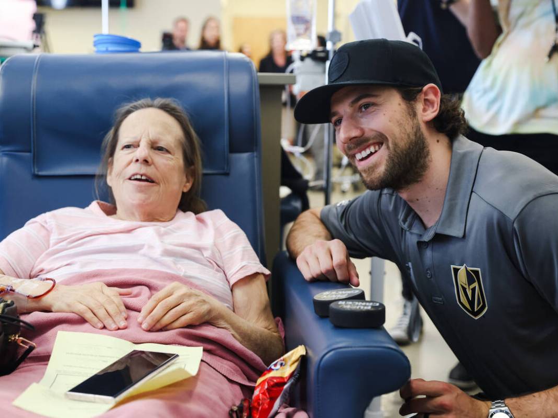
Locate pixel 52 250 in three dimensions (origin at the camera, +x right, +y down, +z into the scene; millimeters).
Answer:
(-567, 104, 1472)

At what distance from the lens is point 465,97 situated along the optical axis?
2.25 meters

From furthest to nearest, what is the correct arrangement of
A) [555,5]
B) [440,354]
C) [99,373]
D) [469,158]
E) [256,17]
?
1. [256,17]
2. [440,354]
3. [555,5]
4. [469,158]
5. [99,373]

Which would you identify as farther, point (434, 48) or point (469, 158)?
point (434, 48)

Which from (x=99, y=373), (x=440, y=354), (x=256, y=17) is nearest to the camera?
(x=99, y=373)

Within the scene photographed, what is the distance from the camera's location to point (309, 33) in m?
3.70

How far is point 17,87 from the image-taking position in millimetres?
1733

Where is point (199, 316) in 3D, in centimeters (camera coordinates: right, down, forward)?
(-17, 23, 125)

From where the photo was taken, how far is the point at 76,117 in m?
1.75

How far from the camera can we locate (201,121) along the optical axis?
1.76 meters

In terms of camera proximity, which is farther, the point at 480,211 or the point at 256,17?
the point at 256,17

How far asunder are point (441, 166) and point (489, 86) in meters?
1.00

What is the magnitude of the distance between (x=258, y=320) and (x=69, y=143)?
2.68 ft

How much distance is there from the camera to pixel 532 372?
3.93ft

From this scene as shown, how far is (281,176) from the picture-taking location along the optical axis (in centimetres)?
237

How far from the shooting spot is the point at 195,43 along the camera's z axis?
24.5ft

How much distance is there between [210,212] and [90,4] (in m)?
6.68

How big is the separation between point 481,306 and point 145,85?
1.16 metres

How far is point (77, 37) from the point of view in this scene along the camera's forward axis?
7.54m

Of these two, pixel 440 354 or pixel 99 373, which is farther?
pixel 440 354

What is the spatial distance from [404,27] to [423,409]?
1768mm

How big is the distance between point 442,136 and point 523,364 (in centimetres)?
52

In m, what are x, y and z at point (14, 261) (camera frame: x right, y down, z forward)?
(-0.64, 0.13, 1.42)
